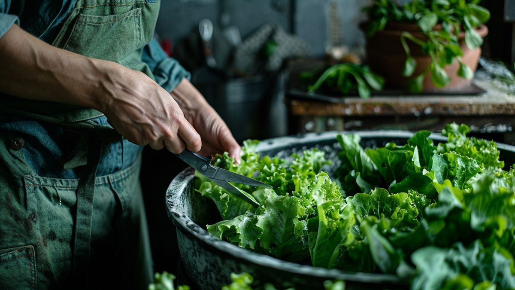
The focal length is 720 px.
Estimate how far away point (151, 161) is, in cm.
172.4
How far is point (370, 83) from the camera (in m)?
1.529
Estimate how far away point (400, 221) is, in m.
0.873
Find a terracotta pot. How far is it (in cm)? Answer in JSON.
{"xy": [395, 56], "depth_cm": 153.2}
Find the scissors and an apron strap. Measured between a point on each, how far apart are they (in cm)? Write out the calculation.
Scissors: at (221, 176), depth: about 98.4 cm
Apron strap: at (85, 218), depth: about 105.3 cm
Gap across the image: about 21.5 cm
Depth gap = 105.3 - 98.4 = 6.9 cm
Total distance = sqrt(gap across the image^2 + depth gap^2) = sqrt(21.5^2 + 6.9^2) = 22.6 cm
